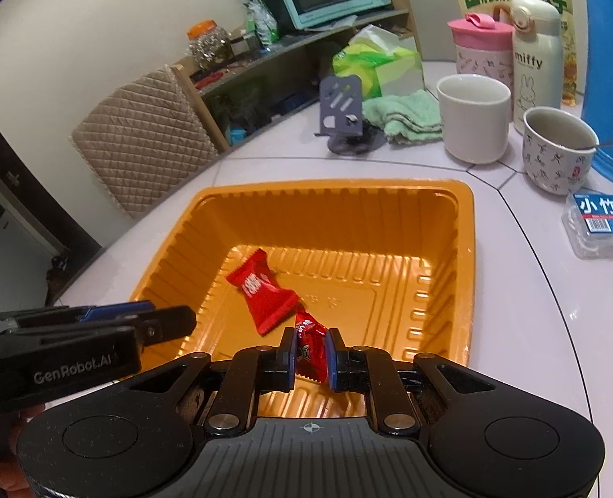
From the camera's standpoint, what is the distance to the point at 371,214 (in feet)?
0.79

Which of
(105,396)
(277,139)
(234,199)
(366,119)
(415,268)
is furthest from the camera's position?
(277,139)

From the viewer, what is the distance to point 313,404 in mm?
199

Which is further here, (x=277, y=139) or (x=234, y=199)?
(x=277, y=139)

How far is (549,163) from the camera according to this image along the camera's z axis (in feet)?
0.66

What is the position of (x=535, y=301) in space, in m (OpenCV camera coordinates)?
(0.183, 0.039, 0.185)

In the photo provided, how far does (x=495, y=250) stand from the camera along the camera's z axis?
0.23 meters

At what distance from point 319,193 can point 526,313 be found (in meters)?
0.20

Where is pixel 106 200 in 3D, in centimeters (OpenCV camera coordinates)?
(-91.3, -23.0, 113.4)

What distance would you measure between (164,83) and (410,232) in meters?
0.97

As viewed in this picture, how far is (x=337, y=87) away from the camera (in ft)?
1.10

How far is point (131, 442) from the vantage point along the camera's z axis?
4.2 centimetres

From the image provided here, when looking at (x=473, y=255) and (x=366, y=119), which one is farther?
(x=366, y=119)

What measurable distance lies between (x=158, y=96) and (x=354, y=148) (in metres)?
0.81

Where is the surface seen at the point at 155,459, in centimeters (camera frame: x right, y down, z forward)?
(-2.8, 3.8, 4.0)

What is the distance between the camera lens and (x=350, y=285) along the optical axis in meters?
0.25

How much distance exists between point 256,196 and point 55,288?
2.78 m

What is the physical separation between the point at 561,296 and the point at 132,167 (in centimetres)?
115.1

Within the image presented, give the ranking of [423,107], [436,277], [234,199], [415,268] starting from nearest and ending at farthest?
[436,277] → [415,268] → [234,199] → [423,107]

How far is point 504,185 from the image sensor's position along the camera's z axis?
10.35 inches

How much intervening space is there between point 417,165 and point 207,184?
321 mm

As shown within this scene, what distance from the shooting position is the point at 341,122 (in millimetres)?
349

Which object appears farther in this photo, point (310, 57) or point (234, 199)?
point (310, 57)
